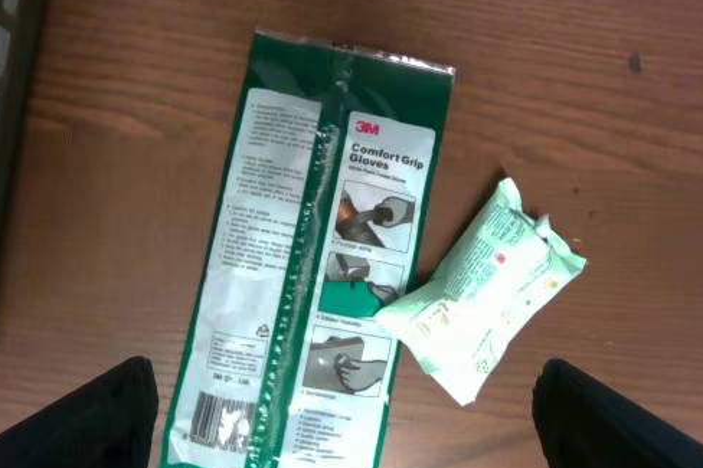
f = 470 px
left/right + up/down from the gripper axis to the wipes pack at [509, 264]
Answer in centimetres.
It's 10.3 centimetres right and 7.8 centimetres down.
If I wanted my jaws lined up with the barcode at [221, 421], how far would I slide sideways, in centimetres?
7.2 centimetres left, more or less.
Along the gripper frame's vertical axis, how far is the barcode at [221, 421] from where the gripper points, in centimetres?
The gripper should go 15.8 centimetres down.
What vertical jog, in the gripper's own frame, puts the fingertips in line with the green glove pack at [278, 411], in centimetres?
It's 15.6 centimetres down in the gripper's frame.
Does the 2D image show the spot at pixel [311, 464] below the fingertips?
Yes.
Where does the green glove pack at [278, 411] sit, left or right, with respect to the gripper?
I'd say left.
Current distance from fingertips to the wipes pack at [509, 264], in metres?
That's about 0.217 metres.
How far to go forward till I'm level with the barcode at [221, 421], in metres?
I'd say 0.126 metres.
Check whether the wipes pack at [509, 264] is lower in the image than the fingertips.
No.
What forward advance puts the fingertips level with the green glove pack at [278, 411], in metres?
0.132 metres or so.
